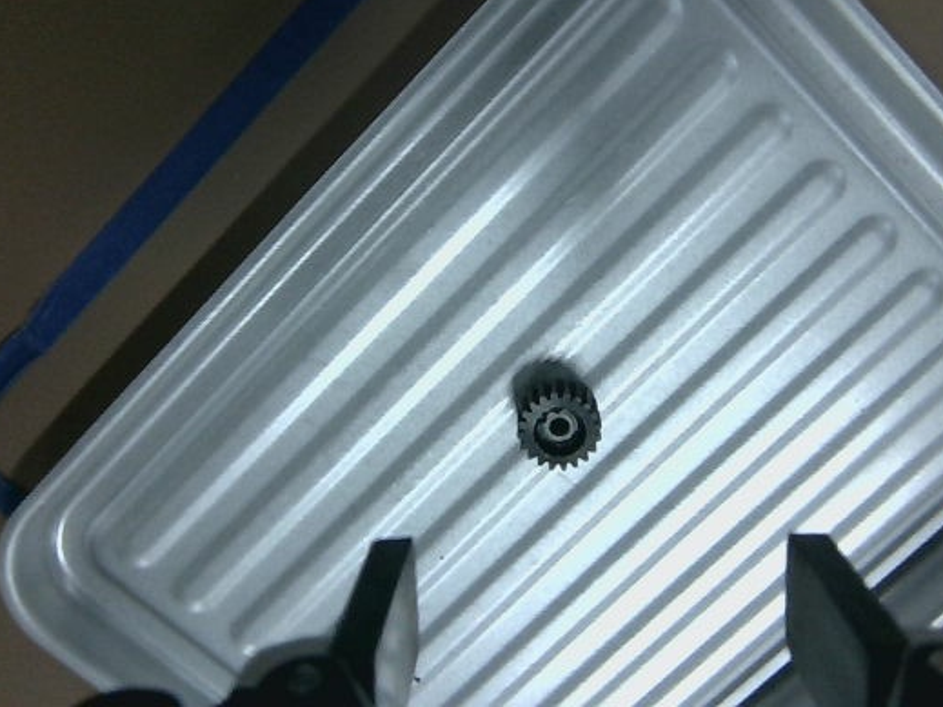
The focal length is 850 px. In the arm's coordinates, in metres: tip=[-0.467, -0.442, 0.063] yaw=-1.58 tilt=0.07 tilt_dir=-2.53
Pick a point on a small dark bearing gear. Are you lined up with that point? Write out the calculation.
Small dark bearing gear: pixel (555, 428)
Going straight down, the gripper lands at: (573, 456)
Error right in the picture ≈ -0.005 m
Error up in the picture ≈ 0.006 m
Picture right, in the arm's axes = (cos(yaw), sin(yaw)) = (cos(-1.58), sin(-1.58)) = (-0.009, -1.000)
Picture up, in the arm's axes = (-sin(yaw), cos(yaw)) = (1.000, -0.009)
Move = error right * picture right + error up * picture up = -0.005 * (-0.009, -1.000) + 0.006 * (1.000, -0.009) = (0.006, 0.005) m
New position = tip + move = (-0.467, -0.442) + (0.006, 0.005) = (-0.461, -0.437) m
Distance to move = sqrt(0.006^2 + 0.005^2) = 0.008 m
Lined up (within 0.02 m)? 0.008 < 0.02, so yes
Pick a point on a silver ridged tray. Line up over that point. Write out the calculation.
Silver ridged tray: pixel (804, 109)
Going straight down, the gripper lands at: (573, 456)
Error right in the picture ≈ 0.059 m
Error up in the picture ≈ 0.087 m
Picture right, in the arm's axes = (cos(yaw), sin(yaw)) = (cos(-1.58), sin(-1.58)) = (-0.009, -1.000)
Picture up, in the arm's axes = (-sin(yaw), cos(yaw)) = (1.000, -0.009)
Move = error right * picture right + error up * picture up = 0.059 * (-0.009, -1.000) + 0.087 * (1.000, -0.009) = (0.086, -0.060) m
New position = tip + move = (-0.467, -0.442) + (0.086, -0.060) = (-0.381, -0.502) m
Distance to move = sqrt(0.086^2 + (-0.060)^2) = 0.105 m
Lined up already (within 0.02 m)? 0.105 >= 0.02, so no
